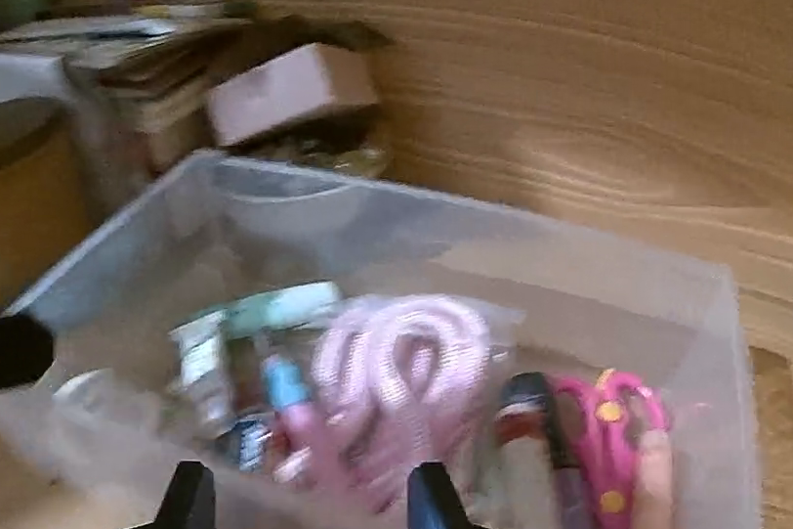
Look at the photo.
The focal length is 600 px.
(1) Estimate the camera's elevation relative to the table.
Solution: It's 20.4 centimetres up.
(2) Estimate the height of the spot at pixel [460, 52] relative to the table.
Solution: Its height is 10.8 centimetres.
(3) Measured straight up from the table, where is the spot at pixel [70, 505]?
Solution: It's 0.0 centimetres up.
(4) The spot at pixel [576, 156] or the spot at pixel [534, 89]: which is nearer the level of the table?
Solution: It's the spot at pixel [576, 156].
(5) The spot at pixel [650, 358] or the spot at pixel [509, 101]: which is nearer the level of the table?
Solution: The spot at pixel [650, 358] is lower.
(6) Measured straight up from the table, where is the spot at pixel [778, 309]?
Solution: Its height is 0.0 centimetres.
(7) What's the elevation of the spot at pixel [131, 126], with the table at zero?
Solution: It's 8.8 centimetres up.
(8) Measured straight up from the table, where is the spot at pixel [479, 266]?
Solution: It's 4.5 centimetres up.
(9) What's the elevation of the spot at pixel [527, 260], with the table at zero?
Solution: Its height is 5.5 centimetres.
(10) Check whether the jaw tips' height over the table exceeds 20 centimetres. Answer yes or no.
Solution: no
